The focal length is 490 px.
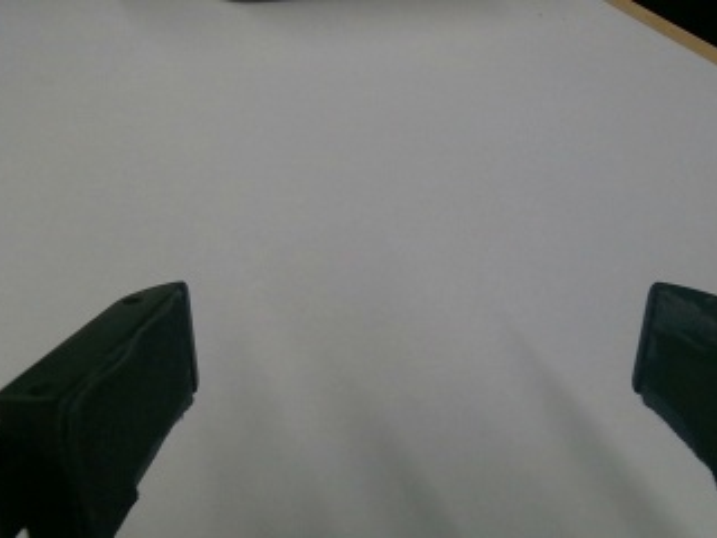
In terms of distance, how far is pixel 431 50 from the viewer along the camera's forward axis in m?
0.306

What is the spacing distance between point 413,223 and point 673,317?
0.123 metres

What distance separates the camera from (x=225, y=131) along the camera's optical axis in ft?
0.731

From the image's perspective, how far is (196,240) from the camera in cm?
17.8

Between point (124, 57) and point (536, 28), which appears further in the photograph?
point (536, 28)

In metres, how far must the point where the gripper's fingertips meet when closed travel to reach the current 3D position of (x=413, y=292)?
0.061

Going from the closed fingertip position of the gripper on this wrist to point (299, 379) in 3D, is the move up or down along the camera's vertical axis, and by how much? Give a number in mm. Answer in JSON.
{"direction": "down", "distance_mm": 27}

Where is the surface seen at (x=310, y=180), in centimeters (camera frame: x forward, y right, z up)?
(20.7, -2.0, 3.8)

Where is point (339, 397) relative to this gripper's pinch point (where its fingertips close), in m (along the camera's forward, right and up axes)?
(0.032, -0.017, -0.032)

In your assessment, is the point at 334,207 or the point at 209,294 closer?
the point at 209,294

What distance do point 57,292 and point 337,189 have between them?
0.108 meters

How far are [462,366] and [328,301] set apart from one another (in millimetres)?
49

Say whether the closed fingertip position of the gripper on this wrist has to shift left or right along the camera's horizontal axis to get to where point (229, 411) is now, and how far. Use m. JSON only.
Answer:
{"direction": "left", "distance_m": 0.048}

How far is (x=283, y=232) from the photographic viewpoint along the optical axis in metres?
0.185

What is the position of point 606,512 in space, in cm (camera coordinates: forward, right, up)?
(13.1, 6.8, -6.7)

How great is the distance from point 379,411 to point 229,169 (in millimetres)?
121

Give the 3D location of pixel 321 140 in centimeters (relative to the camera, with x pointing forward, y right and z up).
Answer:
(22.8, -1.7, 6.0)

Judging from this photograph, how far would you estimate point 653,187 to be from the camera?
239mm

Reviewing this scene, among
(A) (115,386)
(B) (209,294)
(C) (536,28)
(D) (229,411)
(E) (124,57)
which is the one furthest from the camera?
(C) (536,28)

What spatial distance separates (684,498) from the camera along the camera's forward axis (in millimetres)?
136

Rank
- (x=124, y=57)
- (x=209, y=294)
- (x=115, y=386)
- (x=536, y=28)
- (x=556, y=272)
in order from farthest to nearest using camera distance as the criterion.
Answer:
1. (x=536, y=28)
2. (x=124, y=57)
3. (x=556, y=272)
4. (x=209, y=294)
5. (x=115, y=386)

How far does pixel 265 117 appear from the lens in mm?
234

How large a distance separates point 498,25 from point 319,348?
30.2 centimetres

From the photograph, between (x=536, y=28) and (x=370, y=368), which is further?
(x=536, y=28)

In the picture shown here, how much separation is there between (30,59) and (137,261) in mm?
149

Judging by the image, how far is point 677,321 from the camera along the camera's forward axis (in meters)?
0.080

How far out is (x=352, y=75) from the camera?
27.2 centimetres
